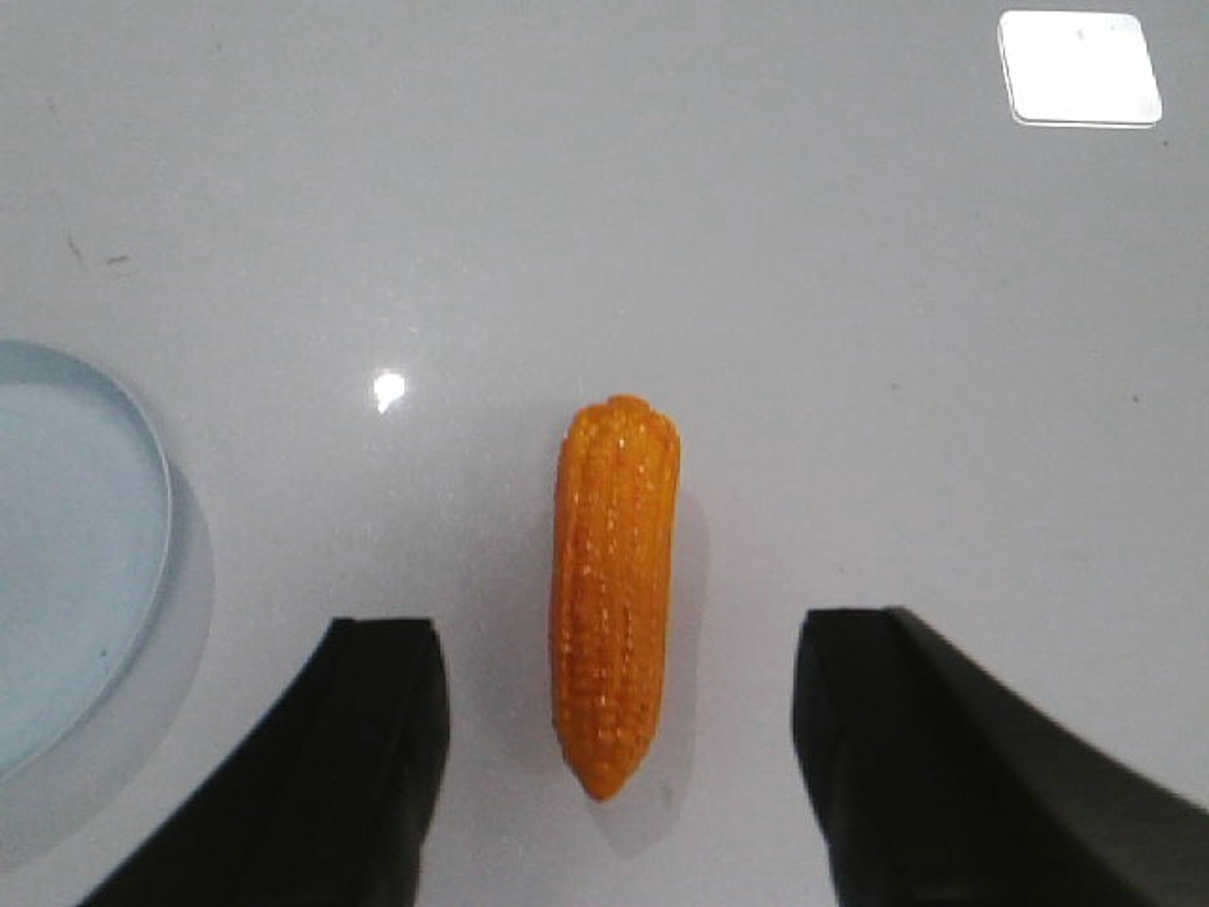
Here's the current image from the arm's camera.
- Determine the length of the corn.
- Approximately 13.9 centimetres.
